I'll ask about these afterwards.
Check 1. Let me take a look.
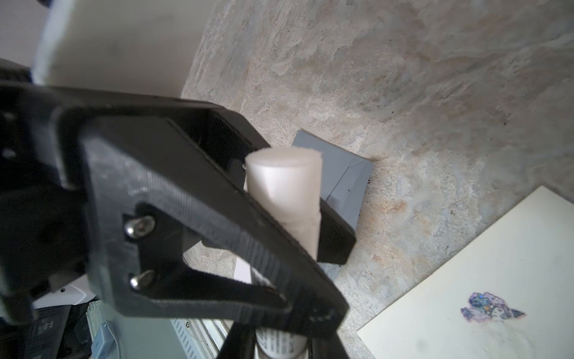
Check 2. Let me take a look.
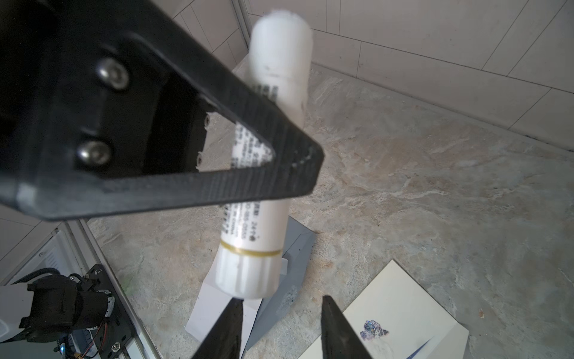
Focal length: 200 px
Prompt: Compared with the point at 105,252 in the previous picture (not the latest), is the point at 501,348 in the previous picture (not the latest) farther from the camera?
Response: yes

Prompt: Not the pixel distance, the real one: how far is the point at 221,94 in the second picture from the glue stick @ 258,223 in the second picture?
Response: 39 millimetres

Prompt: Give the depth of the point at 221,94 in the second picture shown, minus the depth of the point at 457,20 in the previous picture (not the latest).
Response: -155 millimetres

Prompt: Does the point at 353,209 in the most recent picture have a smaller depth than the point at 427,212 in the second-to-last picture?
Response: no

